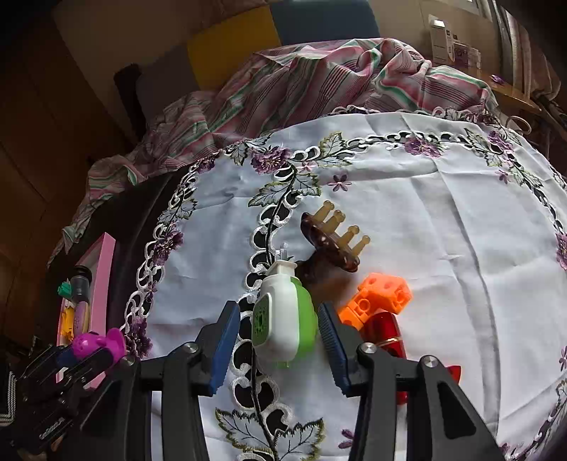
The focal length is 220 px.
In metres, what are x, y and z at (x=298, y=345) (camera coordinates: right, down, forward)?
(0.013, 0.063, 0.130)

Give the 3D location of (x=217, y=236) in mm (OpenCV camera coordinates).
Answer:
(-76, -14, 264)

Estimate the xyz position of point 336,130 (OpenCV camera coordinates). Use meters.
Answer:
(0.094, -0.190, 0.308)

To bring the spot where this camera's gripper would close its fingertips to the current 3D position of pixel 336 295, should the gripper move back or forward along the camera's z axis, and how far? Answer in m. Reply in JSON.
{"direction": "forward", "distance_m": 0.055}

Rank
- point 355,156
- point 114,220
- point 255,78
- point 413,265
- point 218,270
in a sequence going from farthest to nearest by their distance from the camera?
point 255,78
point 114,220
point 355,156
point 218,270
point 413,265

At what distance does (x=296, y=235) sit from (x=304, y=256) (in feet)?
0.09

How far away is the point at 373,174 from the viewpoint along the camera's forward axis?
0.24m

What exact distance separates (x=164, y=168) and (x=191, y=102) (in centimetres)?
29.6

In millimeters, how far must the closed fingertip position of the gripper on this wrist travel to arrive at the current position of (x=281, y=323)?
14

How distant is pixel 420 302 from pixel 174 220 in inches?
13.34

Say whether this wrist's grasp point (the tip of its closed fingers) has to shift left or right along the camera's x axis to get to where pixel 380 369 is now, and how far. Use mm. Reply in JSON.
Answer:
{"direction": "right", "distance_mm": 36}

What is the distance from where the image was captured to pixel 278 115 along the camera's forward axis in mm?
463

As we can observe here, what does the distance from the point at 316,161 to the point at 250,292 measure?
0.20 metres

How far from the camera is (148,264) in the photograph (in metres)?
0.28

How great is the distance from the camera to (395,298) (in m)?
0.13

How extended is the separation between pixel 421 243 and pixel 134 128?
1.39 m

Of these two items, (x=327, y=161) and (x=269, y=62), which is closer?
(x=327, y=161)

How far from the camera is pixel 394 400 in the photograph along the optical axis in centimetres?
4.8

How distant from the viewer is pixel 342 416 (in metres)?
0.12

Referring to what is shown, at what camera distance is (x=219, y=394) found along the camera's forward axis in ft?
0.52

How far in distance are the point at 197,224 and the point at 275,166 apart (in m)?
0.14

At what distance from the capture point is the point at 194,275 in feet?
0.79

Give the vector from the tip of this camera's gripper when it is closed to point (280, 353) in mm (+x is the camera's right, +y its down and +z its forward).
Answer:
(0, 32, 1)

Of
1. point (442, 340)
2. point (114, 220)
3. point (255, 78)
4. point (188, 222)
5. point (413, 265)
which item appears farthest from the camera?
point (255, 78)

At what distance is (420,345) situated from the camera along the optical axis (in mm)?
135

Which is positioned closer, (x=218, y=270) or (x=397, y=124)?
(x=218, y=270)

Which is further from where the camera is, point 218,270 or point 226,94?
point 226,94
